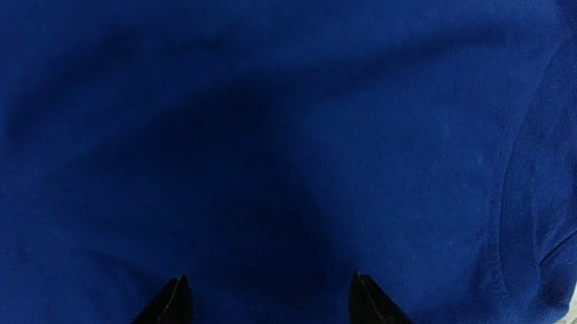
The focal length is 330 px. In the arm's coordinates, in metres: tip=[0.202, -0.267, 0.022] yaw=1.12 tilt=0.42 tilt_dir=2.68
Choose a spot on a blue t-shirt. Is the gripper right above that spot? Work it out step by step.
Blue t-shirt: at (266, 90)
Where the gripper would land: (270, 277)
Offset right in the image ≈ 0.000 m
Offset up in the image ≈ 0.062 m
Image right, in the arm's axes = (cos(yaw), sin(yaw)) = (cos(1.12), sin(1.12)) = (0.436, 0.900)
Image up, in the arm's axes = (-sin(yaw), cos(yaw)) = (-0.900, 0.436)
Move = offset right * image right + offset up * image up = 0.000 * (0.436, 0.900) + 0.062 * (-0.900, 0.436) = (-0.056, 0.027) m
Goal = tip + move = (0.202, -0.267) + (-0.056, 0.027) = (0.146, -0.240) m
Length of the move = sqrt((-0.056)^2 + 0.027^2) = 0.062 m
Lined up (within 0.02 m)? 0.062 >= 0.02, so no
